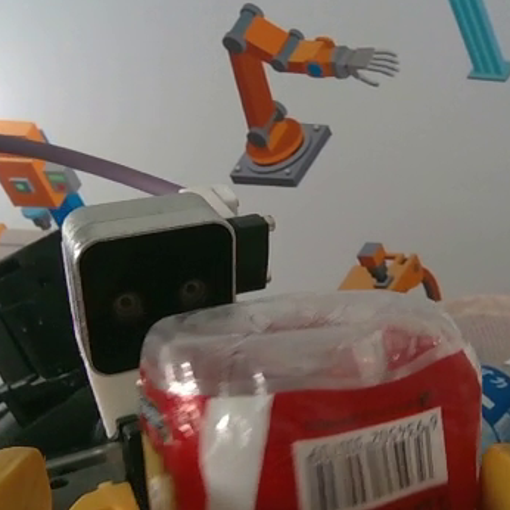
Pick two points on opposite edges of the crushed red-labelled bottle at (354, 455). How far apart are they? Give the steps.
Physical span: about 5.0 cm
Endpoints: (146, 459), (476, 454)
Span in the image = sqrt((476 - 146)^2 + (459 - 454)^2) = 330 px
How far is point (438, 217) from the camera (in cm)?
69.9
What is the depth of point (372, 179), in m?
0.680
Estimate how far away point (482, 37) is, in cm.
65.7
